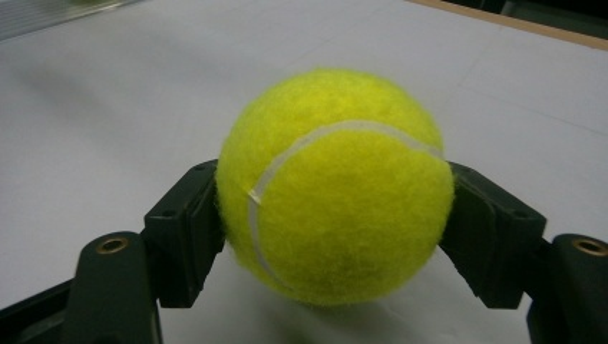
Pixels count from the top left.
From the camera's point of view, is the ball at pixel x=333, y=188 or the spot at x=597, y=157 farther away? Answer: The spot at x=597, y=157.
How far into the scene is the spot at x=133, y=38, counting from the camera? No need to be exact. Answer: 27 cm.
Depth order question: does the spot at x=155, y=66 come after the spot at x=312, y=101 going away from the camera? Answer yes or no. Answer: Yes.
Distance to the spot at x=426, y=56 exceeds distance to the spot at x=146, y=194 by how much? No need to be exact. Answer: 11 cm.
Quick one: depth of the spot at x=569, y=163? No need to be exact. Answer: 18 cm.
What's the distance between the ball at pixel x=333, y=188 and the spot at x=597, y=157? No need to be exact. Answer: 22 cm.
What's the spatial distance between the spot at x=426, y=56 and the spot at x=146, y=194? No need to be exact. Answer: 24 cm.
